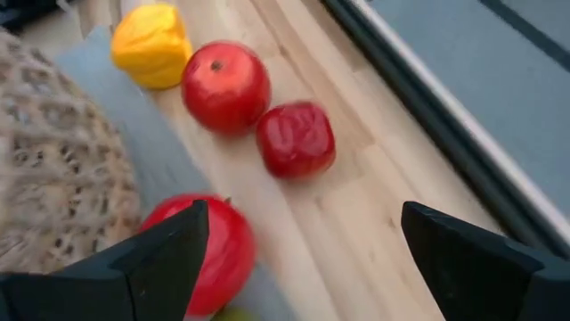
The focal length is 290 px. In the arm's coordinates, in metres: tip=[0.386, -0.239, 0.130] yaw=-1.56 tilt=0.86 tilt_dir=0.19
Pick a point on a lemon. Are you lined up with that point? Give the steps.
Lemon: at (152, 45)
Spot straight below the gripper: (330, 261)
Error right in the picture ≈ -0.153 m
Error up in the picture ≈ 0.195 m
Picture right, in the arm's axes = (cos(yaw), sin(yaw)) = (cos(-1.56), sin(-1.56)) = (0.011, -1.000)
Picture up, in the arm's axes = (-sin(yaw), cos(yaw)) = (1.000, 0.011)
Move = error right * picture right + error up * picture up = -0.153 * (0.011, -1.000) + 0.195 * (1.000, 0.011) = (0.193, 0.155) m
New position = tip + move = (0.386, -0.239) + (0.193, 0.155) = (0.579, -0.084) m
Distance to move = sqrt(0.193^2 + 0.155^2) = 0.248 m
Lined up (within 0.02 m)? 0.248 >= 0.02, so no
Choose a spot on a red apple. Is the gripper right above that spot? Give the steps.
Red apple: at (225, 86)
Spot straight below the gripper: (330, 261)
Error right in the picture ≈ -0.069 m
Error up in the picture ≈ 0.123 m
Picture right, in the arm's axes = (cos(yaw), sin(yaw)) = (cos(-1.56), sin(-1.56)) = (0.011, -1.000)
Picture up, in the arm's axes = (-sin(yaw), cos(yaw)) = (1.000, 0.011)
Move = error right * picture right + error up * picture up = -0.069 * (0.011, -1.000) + 0.123 * (1.000, 0.011) = (0.122, 0.070) m
New position = tip + move = (0.386, -0.239) + (0.122, 0.070) = (0.508, -0.169) m
Distance to move = sqrt(0.122^2 + 0.070^2) = 0.141 m
Lined up (within 0.02 m)? 0.141 >= 0.02, so no
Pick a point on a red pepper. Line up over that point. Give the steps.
Red pepper: at (296, 138)
Spot straight below the gripper: (330, 261)
Error right in the picture ≈ -0.017 m
Error up in the picture ≈ 0.080 m
Picture right, in the arm's axes = (cos(yaw), sin(yaw)) = (cos(-1.56), sin(-1.56)) = (0.011, -1.000)
Picture up, in the arm's axes = (-sin(yaw), cos(yaw)) = (1.000, 0.011)
Move = error right * picture right + error up * picture up = -0.017 * (0.011, -1.000) + 0.080 * (1.000, 0.011) = (0.080, 0.018) m
New position = tip + move = (0.386, -0.239) + (0.080, 0.018) = (0.466, -0.221) m
Distance to move = sqrt(0.080^2 + 0.018^2) = 0.082 m
Lined up to begin with (within 0.02 m)? 0.082 >= 0.02, so no
